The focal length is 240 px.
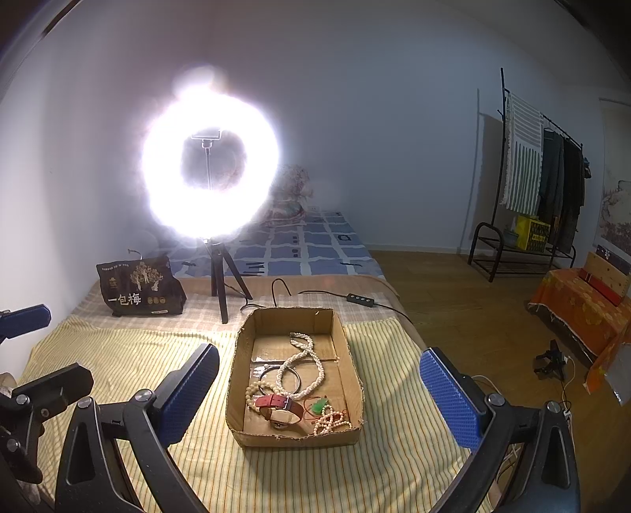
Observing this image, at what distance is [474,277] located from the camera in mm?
1511

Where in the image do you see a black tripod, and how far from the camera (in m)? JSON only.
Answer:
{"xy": [221, 284], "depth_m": 0.512}

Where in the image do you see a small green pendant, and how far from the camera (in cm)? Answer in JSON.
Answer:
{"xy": [320, 405], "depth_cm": 32.0}

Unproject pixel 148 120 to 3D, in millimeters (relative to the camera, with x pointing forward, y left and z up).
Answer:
(740, 777, 708)

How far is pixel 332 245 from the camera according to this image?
102.9 centimetres

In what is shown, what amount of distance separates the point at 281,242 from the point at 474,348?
38.78 inches

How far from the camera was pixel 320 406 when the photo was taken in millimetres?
320

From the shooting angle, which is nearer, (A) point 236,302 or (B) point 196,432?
(B) point 196,432

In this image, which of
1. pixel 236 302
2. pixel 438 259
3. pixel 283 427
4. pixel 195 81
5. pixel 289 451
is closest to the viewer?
pixel 289 451

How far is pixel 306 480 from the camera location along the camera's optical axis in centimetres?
21.9

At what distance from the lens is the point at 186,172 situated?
41.2 centimetres

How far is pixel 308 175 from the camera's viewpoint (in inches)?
63.20

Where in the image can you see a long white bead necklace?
[312,355]

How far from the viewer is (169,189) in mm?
412

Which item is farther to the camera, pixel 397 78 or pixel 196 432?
pixel 397 78

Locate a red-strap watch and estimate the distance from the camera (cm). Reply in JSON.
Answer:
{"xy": [278, 407], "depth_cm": 26.6}

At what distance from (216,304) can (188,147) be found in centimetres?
37.5

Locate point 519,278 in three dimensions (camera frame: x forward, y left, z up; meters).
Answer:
(1.510, -1.687, -0.036)

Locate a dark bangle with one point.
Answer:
(292, 375)

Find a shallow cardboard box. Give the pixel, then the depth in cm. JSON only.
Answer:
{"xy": [237, 379], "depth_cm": 31.8}

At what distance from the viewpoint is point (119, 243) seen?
71.1 cm

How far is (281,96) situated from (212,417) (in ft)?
5.806

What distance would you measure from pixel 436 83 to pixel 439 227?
1233mm
